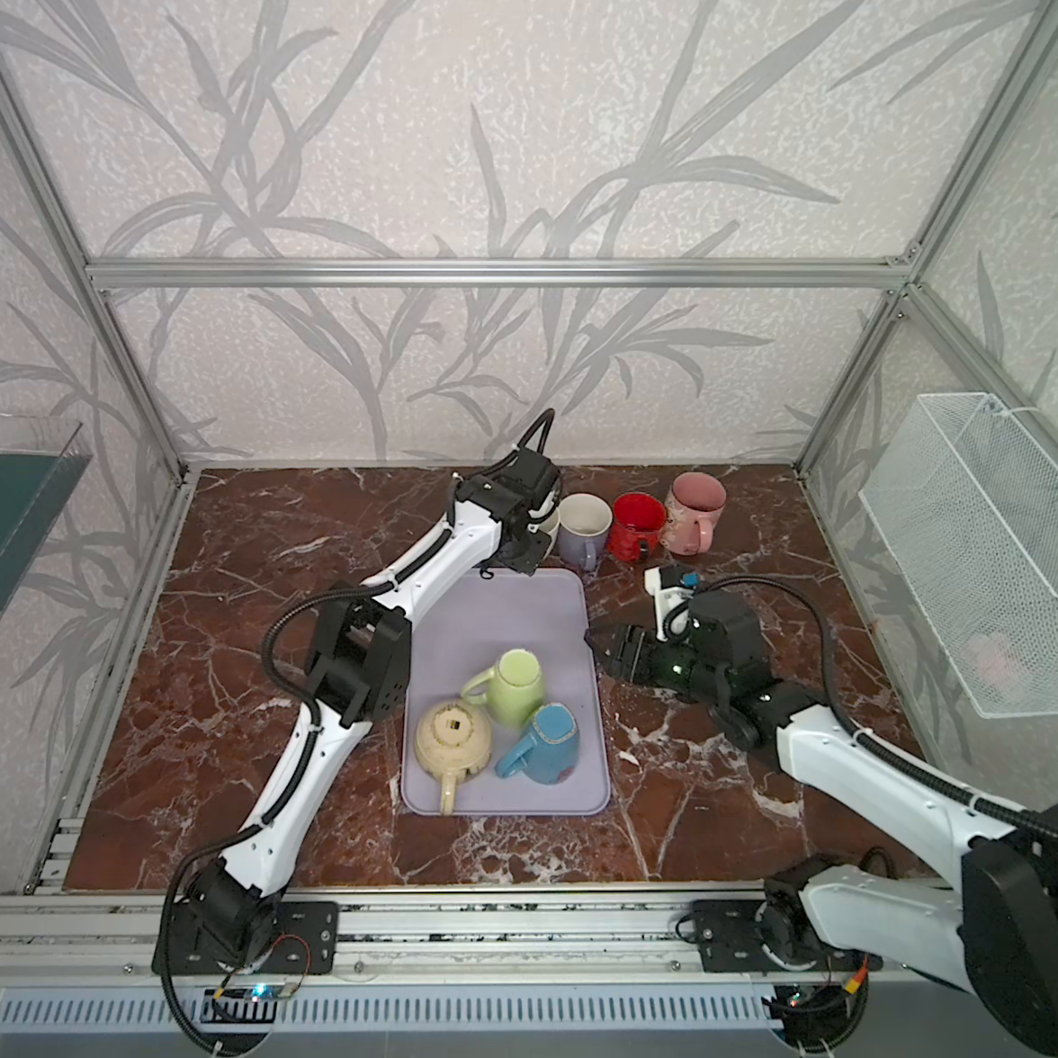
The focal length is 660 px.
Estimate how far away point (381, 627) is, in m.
0.619
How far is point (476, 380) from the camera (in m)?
1.145
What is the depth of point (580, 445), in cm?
126.3
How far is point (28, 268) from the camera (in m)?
0.870
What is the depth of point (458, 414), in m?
1.200
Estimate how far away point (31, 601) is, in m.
0.882
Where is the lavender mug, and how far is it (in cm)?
(582, 529), 110.3 cm
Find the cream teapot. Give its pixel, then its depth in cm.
(453, 742), 81.2 cm
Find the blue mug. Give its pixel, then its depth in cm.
(551, 751), 80.2 cm
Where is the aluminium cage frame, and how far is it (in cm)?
(106, 278), 96.1 cm
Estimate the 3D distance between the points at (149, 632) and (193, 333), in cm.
47.7
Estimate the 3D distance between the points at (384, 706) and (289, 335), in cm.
66.9
